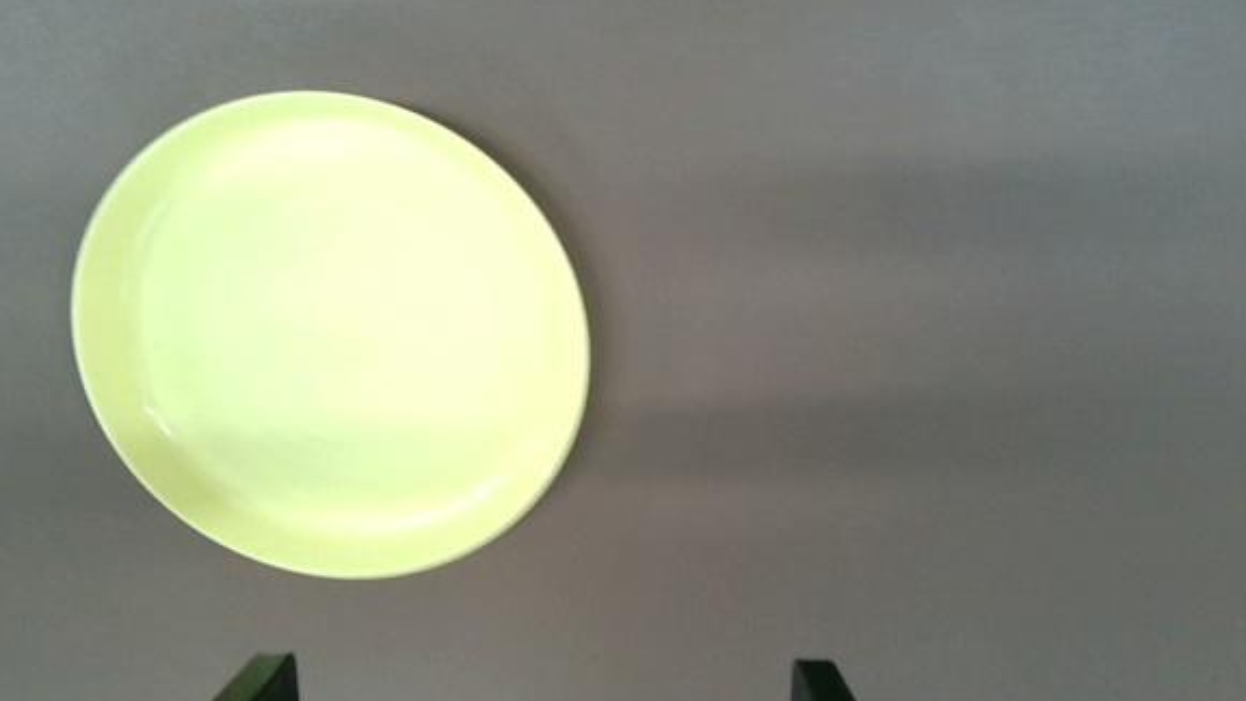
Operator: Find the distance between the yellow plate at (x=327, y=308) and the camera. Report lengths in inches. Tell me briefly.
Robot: Relative to the camera, the yellow plate at (x=327, y=308) sits at a depth of 12.3 in.
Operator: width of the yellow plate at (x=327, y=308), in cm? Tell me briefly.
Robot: The breadth of the yellow plate at (x=327, y=308) is about 18.7 cm.
